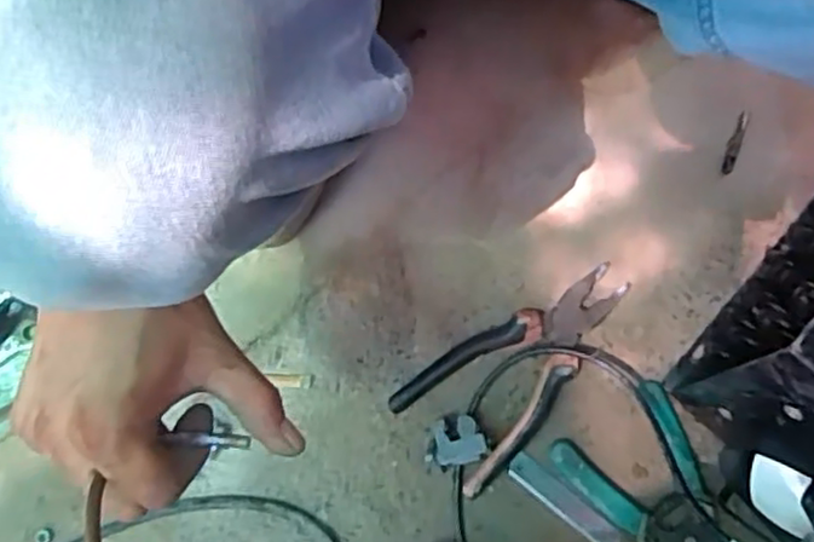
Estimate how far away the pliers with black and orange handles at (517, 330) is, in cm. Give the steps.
Opposite edges: (603, 263), (464, 496)
Real span ≈ 20.0 cm
Span in pixels = √((603 - 464)² + (496 - 263)²) = 271 px
Focal length ≈ 800 px
Depth = focal length × real span / span in pixels = 800 × 20.0 / 271 = 59.0 cm
